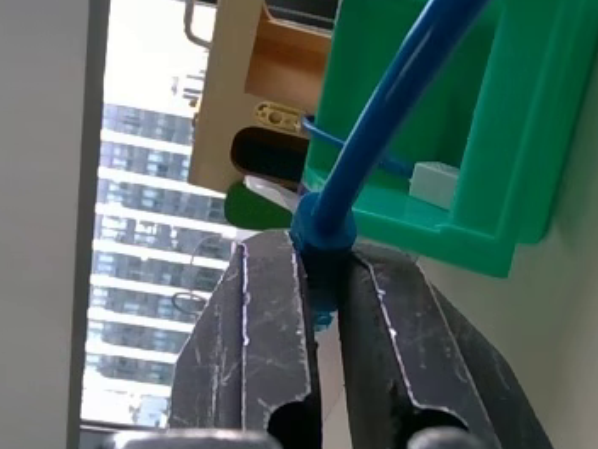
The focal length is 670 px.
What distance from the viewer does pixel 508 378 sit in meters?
0.07

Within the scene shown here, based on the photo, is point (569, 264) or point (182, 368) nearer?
point (182, 368)

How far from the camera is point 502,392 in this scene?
0.231 feet

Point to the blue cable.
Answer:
(447, 36)

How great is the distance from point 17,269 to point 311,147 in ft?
2.68

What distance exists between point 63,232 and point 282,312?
999 mm

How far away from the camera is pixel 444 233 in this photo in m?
0.24

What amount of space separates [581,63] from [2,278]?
99.6 cm

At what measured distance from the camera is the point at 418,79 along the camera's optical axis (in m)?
0.08

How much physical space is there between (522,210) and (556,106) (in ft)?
0.12

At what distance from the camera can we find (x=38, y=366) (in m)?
1.11

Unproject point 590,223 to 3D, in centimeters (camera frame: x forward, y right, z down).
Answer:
(23.2, 9.9, 0.0)

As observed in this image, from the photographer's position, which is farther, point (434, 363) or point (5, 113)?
point (5, 113)

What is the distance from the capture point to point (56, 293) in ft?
3.44

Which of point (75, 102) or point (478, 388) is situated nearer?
point (478, 388)

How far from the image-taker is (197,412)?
6.4 centimetres

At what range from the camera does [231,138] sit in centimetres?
49.3

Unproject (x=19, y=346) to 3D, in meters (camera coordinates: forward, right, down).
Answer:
(1.092, -0.466, 0.204)
